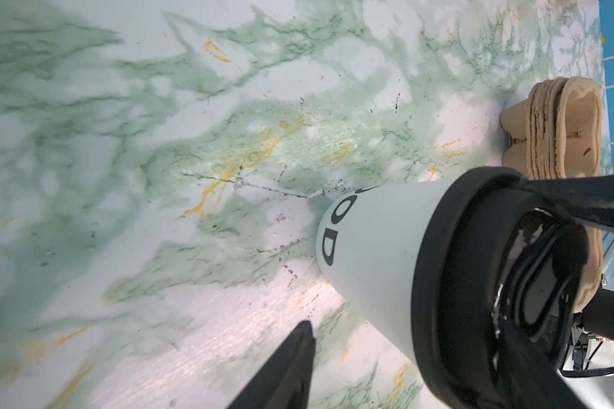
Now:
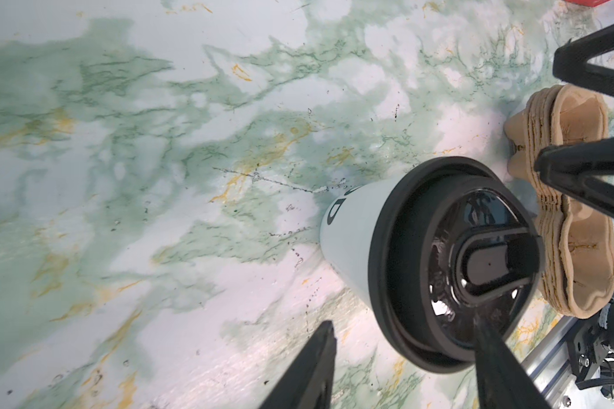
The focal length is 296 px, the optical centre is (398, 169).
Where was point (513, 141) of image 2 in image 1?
[509, 133]
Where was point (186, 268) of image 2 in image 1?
[152, 303]
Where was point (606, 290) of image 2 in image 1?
[593, 282]
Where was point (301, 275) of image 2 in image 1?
[296, 295]
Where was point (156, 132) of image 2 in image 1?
[101, 129]
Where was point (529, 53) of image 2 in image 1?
[524, 40]
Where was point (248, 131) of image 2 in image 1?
[227, 126]
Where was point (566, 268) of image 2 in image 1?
hidden
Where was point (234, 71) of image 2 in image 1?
[207, 49]
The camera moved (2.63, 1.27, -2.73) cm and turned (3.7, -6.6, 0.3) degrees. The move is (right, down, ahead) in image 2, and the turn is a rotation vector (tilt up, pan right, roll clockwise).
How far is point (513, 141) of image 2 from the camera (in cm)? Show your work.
Same point in image 1: (509, 133)
Lens distortion: small
Corrected for the turn = (509, 133) rotated by (-3.7, 6.6, -0.3) degrees = (549, 150)
Parallax in x = 549 - 513 = 36 px
Pixels from centre = 549 - 398 = 151 px
Depth = (focal length * move right - pixels from centre * move ahead) / parallax = (296 * 2.63 - 151 * (-2.73)) / 36 = (778.48 - (-412.23)) / 36 = 1190.71 / 36 = 33.1 cm
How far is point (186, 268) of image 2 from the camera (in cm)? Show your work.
Same point in image 1: (152, 303)
Lens distortion: small, but non-square pixels can throw off triangulation
Estimated depth: about 16.6 cm
